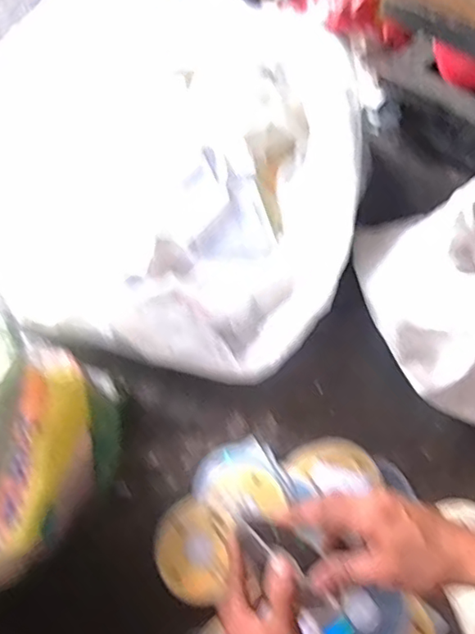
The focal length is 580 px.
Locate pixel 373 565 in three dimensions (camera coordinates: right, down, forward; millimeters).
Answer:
(111, 201, 468)

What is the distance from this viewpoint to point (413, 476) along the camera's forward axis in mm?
832

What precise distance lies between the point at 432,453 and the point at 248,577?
410 millimetres

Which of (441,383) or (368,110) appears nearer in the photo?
(441,383)

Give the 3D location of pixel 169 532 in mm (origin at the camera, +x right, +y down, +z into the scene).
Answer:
(-92, 295, 806)

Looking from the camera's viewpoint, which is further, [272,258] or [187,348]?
[272,258]

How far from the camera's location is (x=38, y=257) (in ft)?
2.816

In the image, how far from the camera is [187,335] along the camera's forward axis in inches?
27.26

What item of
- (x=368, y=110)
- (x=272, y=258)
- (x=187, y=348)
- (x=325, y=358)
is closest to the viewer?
(x=187, y=348)

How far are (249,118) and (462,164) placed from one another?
16.00 inches

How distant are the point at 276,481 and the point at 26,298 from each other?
1.448ft

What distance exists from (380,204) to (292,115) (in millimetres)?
323

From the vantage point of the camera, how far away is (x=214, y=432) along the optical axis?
0.880 metres

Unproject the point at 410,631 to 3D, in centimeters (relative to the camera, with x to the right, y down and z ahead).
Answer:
(21.6, 39.1, 71.6)

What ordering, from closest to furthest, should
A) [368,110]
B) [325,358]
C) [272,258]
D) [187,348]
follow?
[187,348], [272,258], [325,358], [368,110]

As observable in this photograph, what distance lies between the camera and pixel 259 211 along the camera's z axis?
31.33 inches

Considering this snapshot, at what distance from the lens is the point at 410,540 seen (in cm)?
45.4

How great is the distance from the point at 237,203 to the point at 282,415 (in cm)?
31.9

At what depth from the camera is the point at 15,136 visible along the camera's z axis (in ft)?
2.702

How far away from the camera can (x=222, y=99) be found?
0.862m

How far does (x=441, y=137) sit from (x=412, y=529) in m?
0.741

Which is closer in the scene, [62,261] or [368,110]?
[62,261]

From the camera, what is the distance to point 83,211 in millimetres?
881
